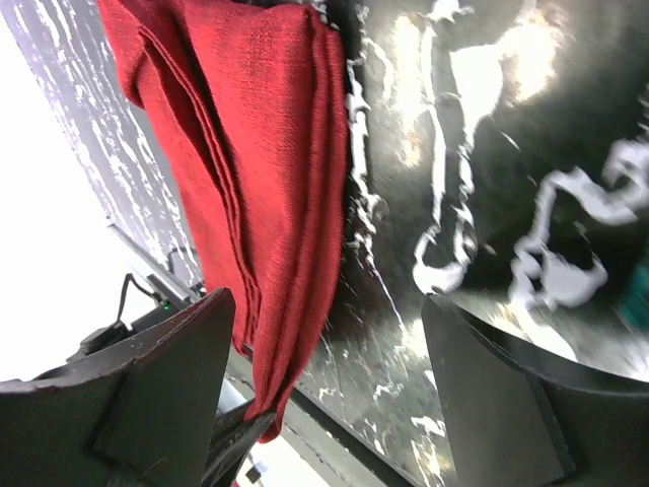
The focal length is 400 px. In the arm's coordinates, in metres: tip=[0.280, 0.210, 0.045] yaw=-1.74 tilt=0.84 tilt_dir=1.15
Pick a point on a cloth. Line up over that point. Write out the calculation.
Cloth: pixel (237, 83)
Spot straight below the gripper: (387, 255)
Error right in the image ≈ -0.058 m
Error up in the image ≈ 0.064 m
Image right, in the arm's axes = (cos(yaw), sin(yaw)) = (cos(-1.74), sin(-1.74)) = (-0.168, -0.986)
Image up, in the arm's axes = (-sin(yaw), cos(yaw)) = (0.986, -0.168)
Move = error right × image right + error up × image up = -0.058 × (-0.168, -0.986) + 0.064 × (0.986, -0.168) = (0.073, 0.046) m
Goal = tip + move = (0.280, 0.210) + (0.073, 0.046) = (0.353, 0.256) m
Distance to move = √(0.073² + 0.046²) = 0.086 m
Lined up to begin with (within 0.02 m)? 0.086 ≥ 0.02, so no
